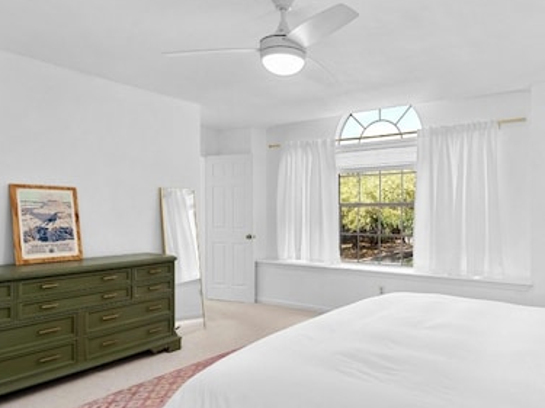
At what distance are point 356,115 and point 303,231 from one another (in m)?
1.64

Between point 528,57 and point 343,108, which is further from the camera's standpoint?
point 343,108

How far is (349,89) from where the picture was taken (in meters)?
4.26

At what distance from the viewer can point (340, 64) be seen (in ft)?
11.8

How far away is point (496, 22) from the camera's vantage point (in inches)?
106

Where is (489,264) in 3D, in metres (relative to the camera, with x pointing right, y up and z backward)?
(2.24, -0.63, -4.19)

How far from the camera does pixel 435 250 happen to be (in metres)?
4.56

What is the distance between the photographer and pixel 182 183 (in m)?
4.91

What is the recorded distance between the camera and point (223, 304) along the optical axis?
607cm

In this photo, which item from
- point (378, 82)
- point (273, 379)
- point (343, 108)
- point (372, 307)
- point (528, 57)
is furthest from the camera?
point (343, 108)

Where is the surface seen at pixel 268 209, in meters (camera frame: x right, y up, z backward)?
(-0.03, -0.09, -6.16)

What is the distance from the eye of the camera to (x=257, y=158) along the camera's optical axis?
6.17 metres

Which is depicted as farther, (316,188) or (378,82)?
(316,188)

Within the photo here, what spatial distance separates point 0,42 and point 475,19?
3.31 m

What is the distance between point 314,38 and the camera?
237 centimetres

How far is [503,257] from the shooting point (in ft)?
13.5

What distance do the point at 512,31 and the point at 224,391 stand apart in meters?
2.85

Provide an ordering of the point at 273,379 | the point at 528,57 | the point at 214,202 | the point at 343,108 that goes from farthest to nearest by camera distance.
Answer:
the point at 214,202
the point at 343,108
the point at 528,57
the point at 273,379

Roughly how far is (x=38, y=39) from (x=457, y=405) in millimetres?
3536

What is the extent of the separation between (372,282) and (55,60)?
3.72 meters

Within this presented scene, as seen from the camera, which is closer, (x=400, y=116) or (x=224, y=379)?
(x=224, y=379)

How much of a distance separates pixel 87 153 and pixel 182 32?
1.62m

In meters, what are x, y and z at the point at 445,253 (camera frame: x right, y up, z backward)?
(1.88, -0.54, -4.48)
